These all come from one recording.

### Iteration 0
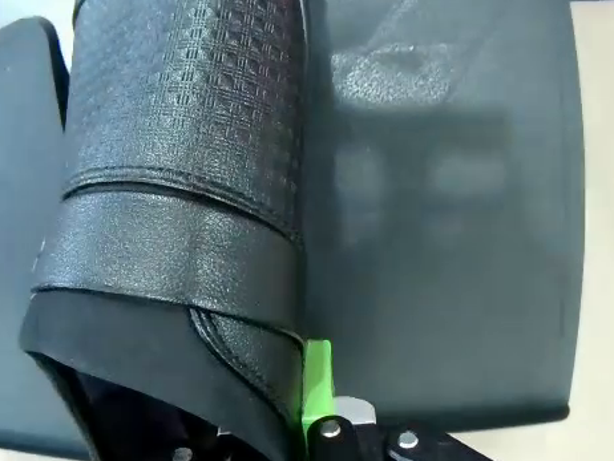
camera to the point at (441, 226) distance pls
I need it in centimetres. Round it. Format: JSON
{"estimate_cm": 20}
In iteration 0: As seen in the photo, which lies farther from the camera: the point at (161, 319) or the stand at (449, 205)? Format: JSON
{"estimate": "stand at (449, 205)"}

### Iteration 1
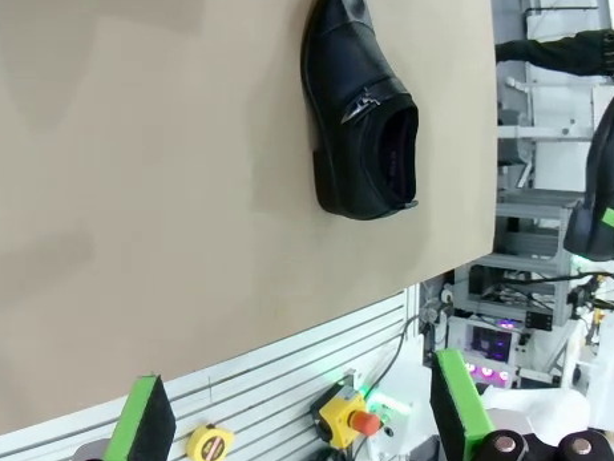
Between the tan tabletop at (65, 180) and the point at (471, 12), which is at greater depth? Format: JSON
{"estimate": "point at (471, 12)"}

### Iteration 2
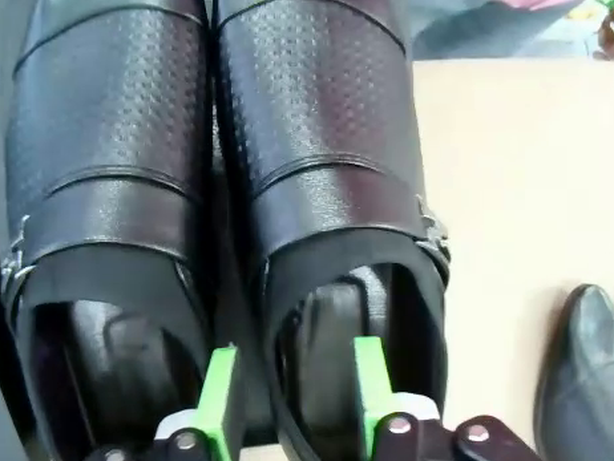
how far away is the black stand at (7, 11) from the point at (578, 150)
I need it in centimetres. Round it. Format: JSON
{"estimate_cm": 43}
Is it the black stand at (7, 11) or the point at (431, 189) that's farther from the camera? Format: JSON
{"estimate": "point at (431, 189)"}
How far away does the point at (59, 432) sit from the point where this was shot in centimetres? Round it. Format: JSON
{"estimate_cm": 15}
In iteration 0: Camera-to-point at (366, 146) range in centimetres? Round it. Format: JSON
{"estimate_cm": 20}

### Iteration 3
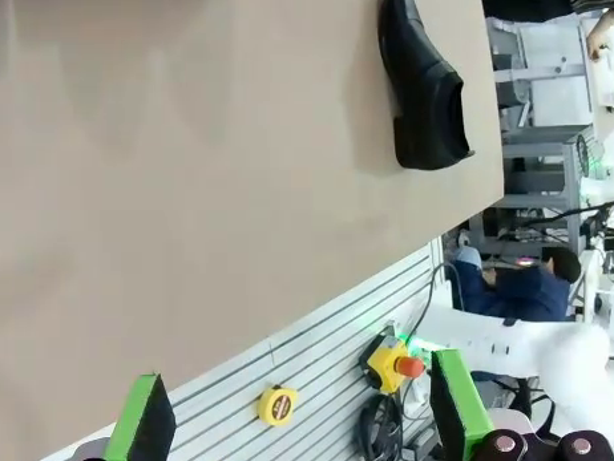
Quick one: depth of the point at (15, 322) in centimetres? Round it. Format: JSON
{"estimate_cm": 32}
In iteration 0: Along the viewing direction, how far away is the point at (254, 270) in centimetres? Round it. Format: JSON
{"estimate_cm": 10}
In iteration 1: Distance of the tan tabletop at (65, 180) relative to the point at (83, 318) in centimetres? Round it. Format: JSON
{"estimate_cm": 11}
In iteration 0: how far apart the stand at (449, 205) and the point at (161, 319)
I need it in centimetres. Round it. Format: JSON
{"estimate_cm": 14}
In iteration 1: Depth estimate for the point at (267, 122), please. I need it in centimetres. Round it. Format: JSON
{"estimate_cm": 47}
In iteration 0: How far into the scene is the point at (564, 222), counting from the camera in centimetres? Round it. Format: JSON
{"estimate_cm": 19}
